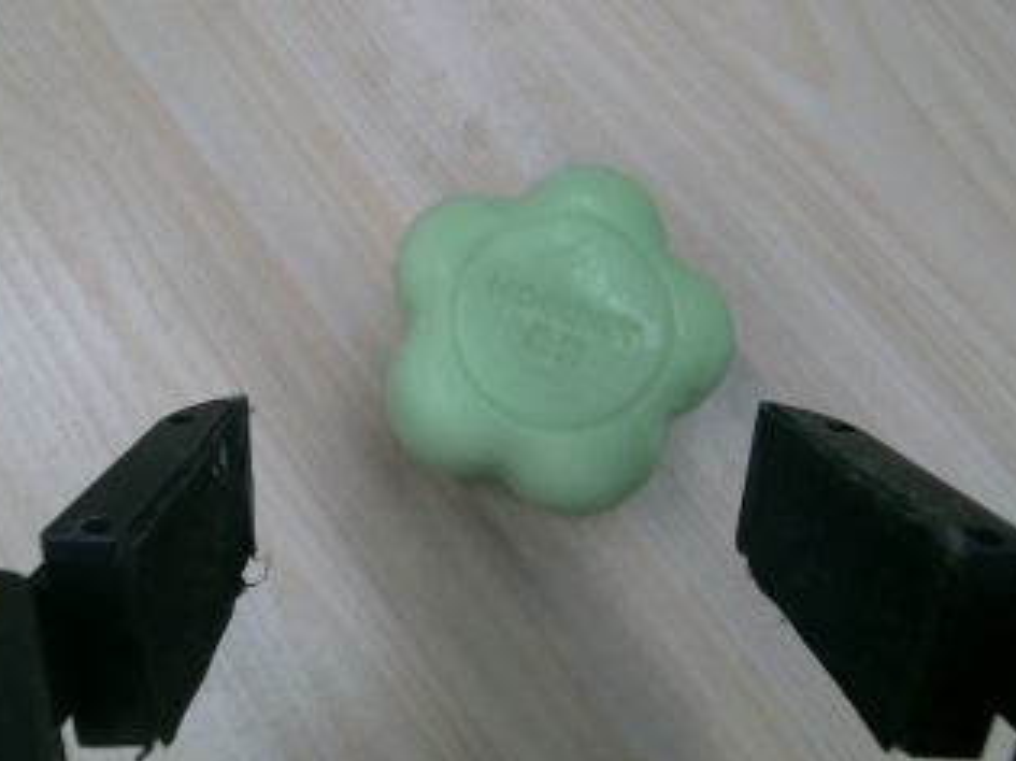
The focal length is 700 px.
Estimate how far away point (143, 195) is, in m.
0.162
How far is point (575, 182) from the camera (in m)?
0.131
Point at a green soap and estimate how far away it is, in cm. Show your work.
Location: (569, 346)
Edges: (549, 507), (576, 169)
Apparent span = √((576 - 549)² + (507 - 169)²) = 339 px
Actual span ≈ 6.3 cm
Depth = focal length · actual span / apparent span = 700 · 6.3 / 339 = 13.0 cm
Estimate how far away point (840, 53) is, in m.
0.166
